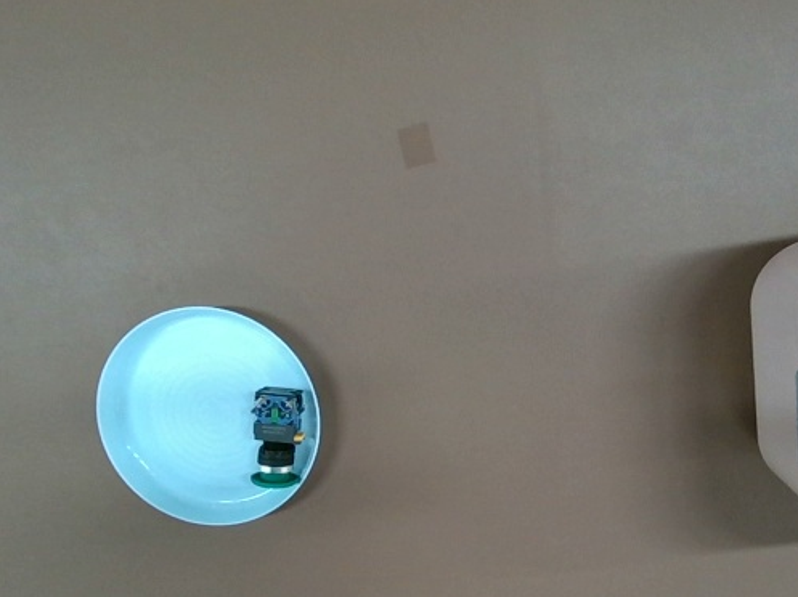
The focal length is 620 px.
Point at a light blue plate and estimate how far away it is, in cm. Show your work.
Location: (183, 374)
Edge pixels: (97, 415), (318, 415)
Apparent span = 318 − 97 = 221 px
Real span ≈ 18.4 cm
Depth = focal length × real span ÷ apparent span = 620 × 18.4 ÷ 221 = 51.6 cm
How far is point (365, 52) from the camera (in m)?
0.47
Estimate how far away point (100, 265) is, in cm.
50.6
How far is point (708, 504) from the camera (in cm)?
52.7
